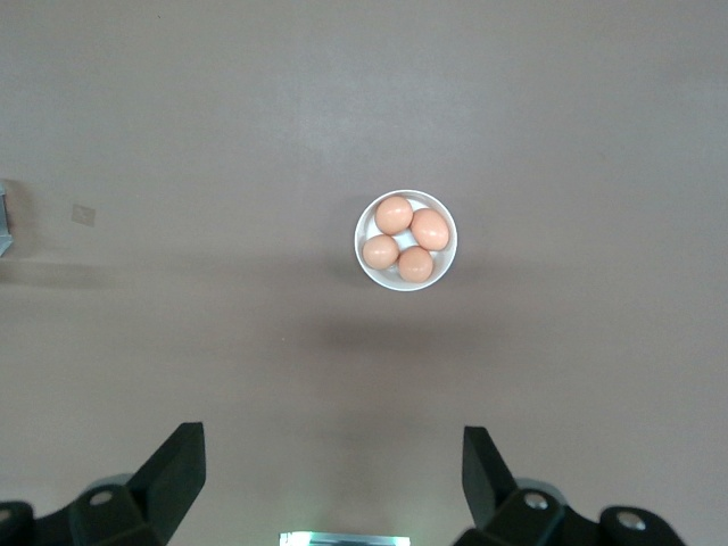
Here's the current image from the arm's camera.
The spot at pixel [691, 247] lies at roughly 56.0 centimeters from the camera.
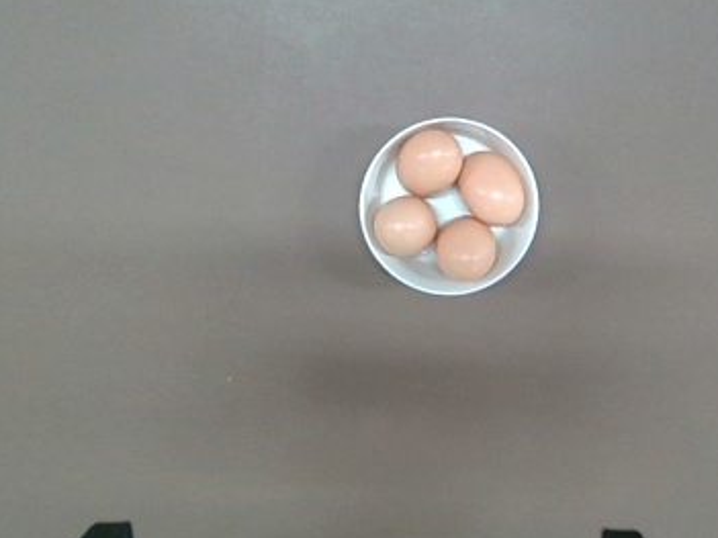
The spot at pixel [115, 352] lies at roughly 61.9 centimeters from the camera.
